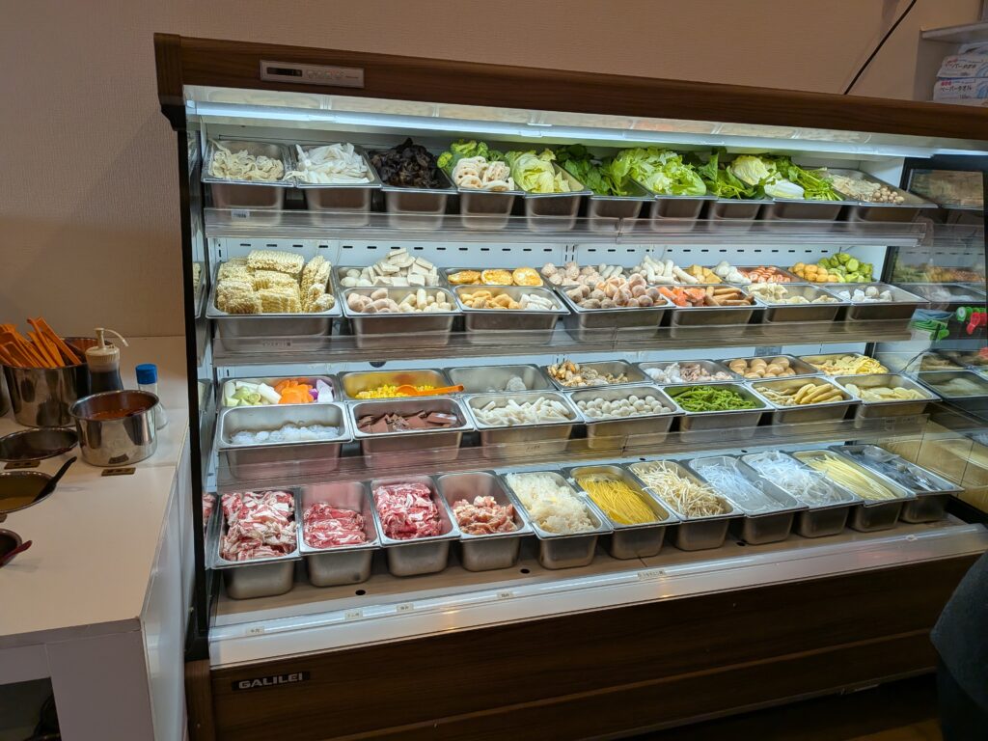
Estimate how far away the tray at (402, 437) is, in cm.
158.5
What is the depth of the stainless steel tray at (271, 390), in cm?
159.5
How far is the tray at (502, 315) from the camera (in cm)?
173.0
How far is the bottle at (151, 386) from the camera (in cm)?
139.9
